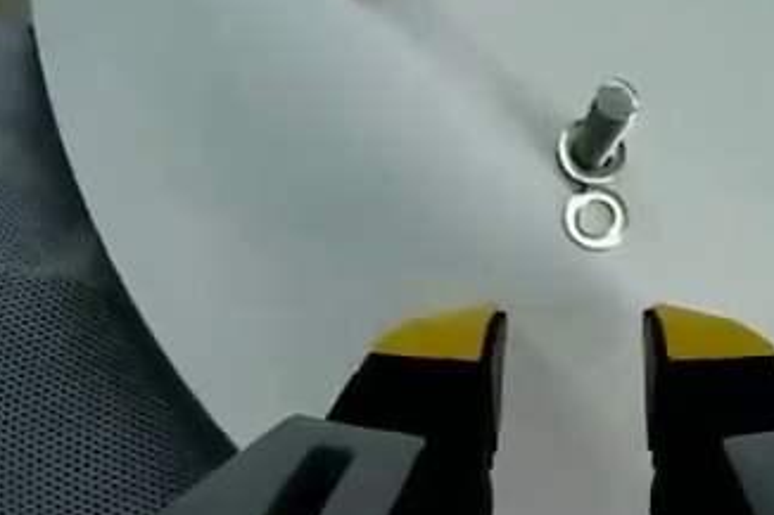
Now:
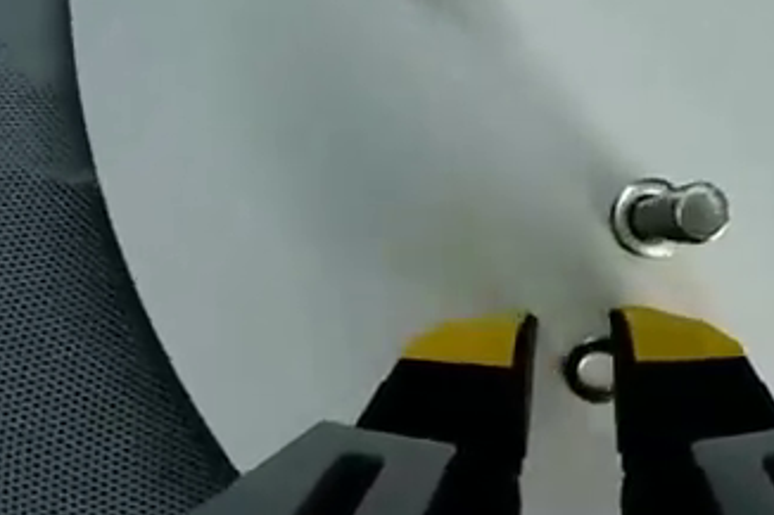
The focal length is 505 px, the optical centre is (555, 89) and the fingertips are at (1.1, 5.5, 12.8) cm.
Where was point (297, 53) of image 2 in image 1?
[267, 68]
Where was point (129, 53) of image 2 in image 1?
[106, 93]
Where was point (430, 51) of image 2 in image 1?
[384, 52]
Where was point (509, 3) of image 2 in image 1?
[449, 7]
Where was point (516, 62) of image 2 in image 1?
[461, 61]
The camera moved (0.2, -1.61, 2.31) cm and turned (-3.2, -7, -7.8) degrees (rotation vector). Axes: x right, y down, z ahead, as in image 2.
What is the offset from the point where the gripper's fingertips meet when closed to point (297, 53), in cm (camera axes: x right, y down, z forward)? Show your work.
In image 1: (267, 68)
Lens distortion: too large to triangulate
Depth: about 14.4 cm
Right of the camera: about -8.1 cm
Down from the camera: about -1.2 cm
Offset = (right, down, depth) - fingertips = (-8.1, -1.2, 14.4) - (1.1, 5.5, 12.8) = (-9.2, -6.7, 1.6) cm
Would the fingertips close on that exact spot? no
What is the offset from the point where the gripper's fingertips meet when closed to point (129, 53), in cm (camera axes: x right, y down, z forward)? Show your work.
In image 1: (106, 93)
Lens distortion: too large to triangulate
Depth: about 14.7 cm
Right of the camera: about -17.0 cm
Down from the camera: about -1.5 cm
Offset = (right, down, depth) - fingertips = (-17.0, -1.5, 14.7) - (1.1, 5.5, 12.8) = (-18.1, -7.0, 1.9) cm
Would the fingertips close on that exact spot? no
